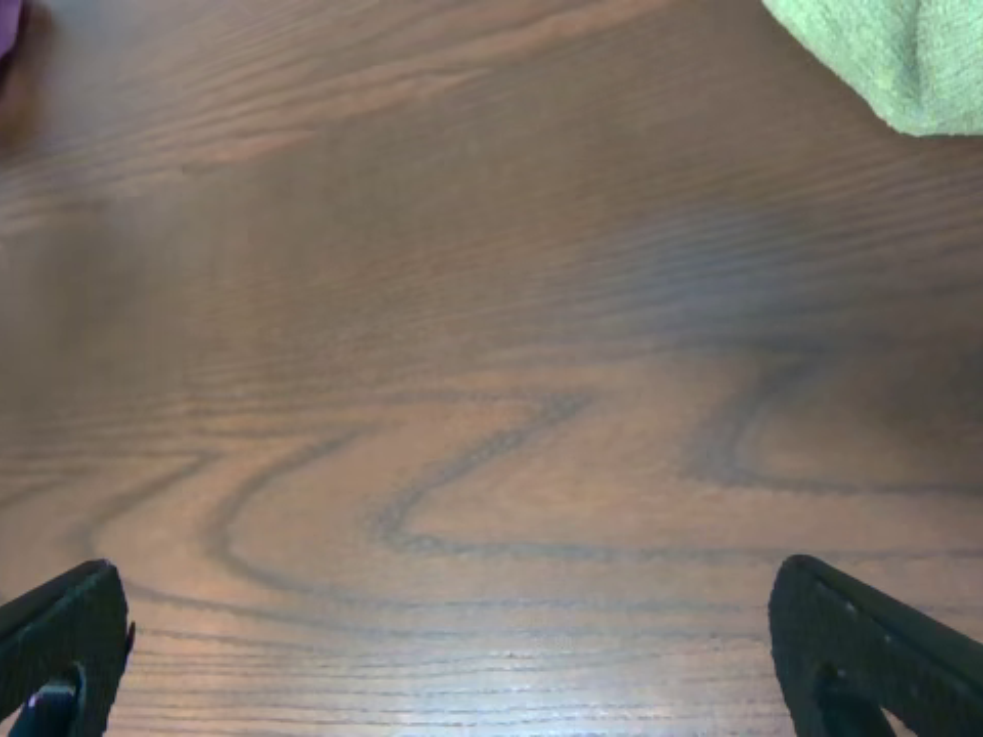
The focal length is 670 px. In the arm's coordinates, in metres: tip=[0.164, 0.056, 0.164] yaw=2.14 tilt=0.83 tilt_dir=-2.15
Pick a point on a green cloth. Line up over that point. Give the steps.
Green cloth: at (951, 68)
Where the gripper would land: (633, 592)
Offset right in the picture ≈ 0.125 m
Offset up in the picture ≈ 0.174 m
Picture right, in the arm's axes = (cos(yaw), sin(yaw)) = (cos(2.14), sin(2.14)) = (-0.539, 0.842)
Picture up, in the arm's axes = (-sin(yaw), cos(yaw)) = (-0.842, -0.539)
Move = offset right × picture right + offset up × picture up = 0.125 × (-0.539, 0.842) + 0.174 × (-0.842, -0.539) = (-0.214, 0.011) m
Target = tip + move = (0.164, 0.056) + (-0.214, 0.011) = (-0.050, 0.067) m
Length of the move = √((-0.214)² + 0.011²) = 0.214 m
Lined up to begin with (within 0.02 m)? 0.214 ≥ 0.02, so no
